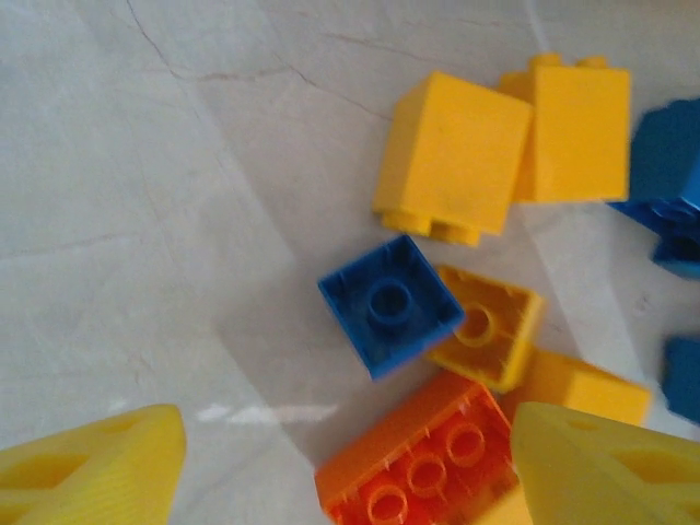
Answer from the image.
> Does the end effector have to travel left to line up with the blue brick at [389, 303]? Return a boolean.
false
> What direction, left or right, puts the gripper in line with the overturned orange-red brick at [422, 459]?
right
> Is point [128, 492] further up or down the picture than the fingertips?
down
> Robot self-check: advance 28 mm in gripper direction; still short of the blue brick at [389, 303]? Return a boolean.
true
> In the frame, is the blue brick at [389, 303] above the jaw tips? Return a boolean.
true
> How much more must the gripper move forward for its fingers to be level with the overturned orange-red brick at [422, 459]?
0.026 m
